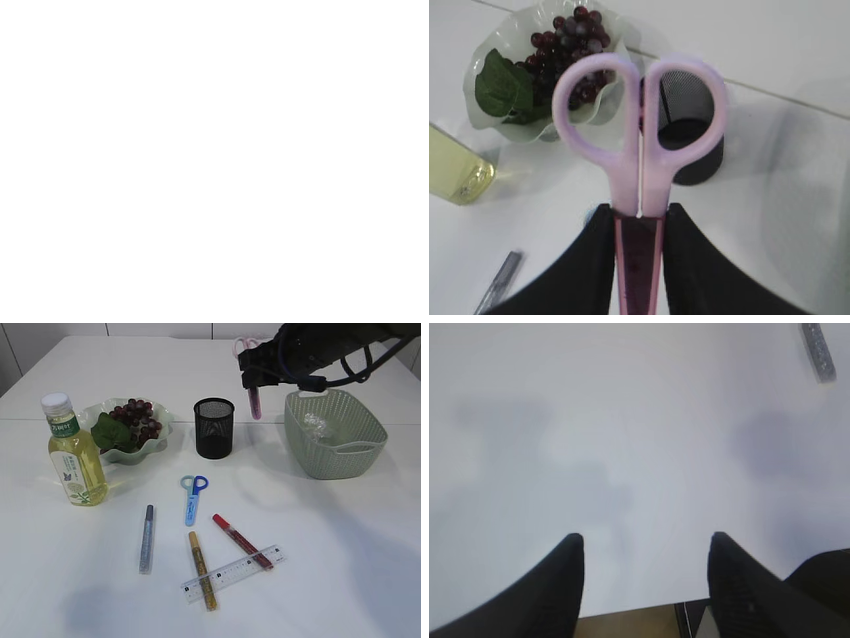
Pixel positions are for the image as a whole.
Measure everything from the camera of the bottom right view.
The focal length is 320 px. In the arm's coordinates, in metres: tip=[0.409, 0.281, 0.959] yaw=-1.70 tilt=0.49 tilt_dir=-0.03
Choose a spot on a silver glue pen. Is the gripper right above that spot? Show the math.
Silver glue pen: pixel (818, 350)
Where the gripper would land: (654, 526)
Error right in the image ~ 0.161 m
Error up in the image ~ 0.173 m
Image right, in the arm's axes = (cos(yaw), sin(yaw)) = (cos(-1.70), sin(-1.70)) = (-0.129, -0.992)
Image up, in the arm's axes = (-sin(yaw), cos(yaw)) = (0.992, -0.129)
Move = error right * image right + error up * image up = 0.161 * (-0.129, -0.992) + 0.173 * (0.992, -0.129) = (0.151, -0.182) m
Target = tip + move = (0.409, 0.281) + (0.151, -0.182) = (0.560, 0.099) m
Length of the move = sqrt(0.151**2 + (-0.182)**2) = 0.236 m
Lined up (within 0.02 m)? 0.236 >= 0.02, so no
